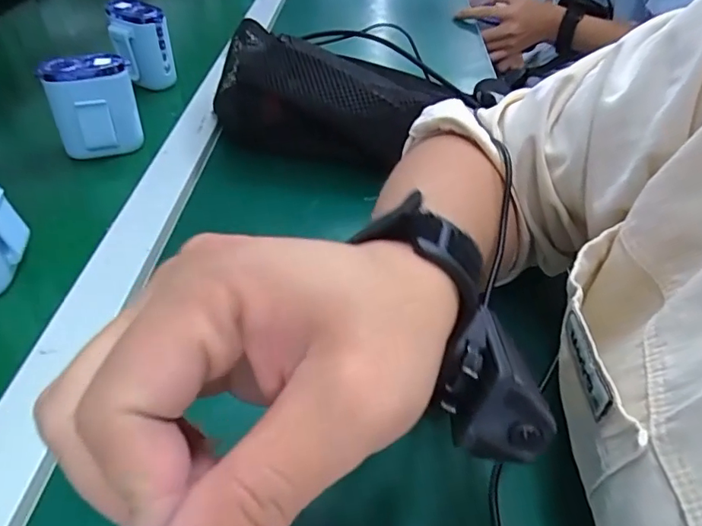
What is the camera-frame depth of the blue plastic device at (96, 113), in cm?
45.4
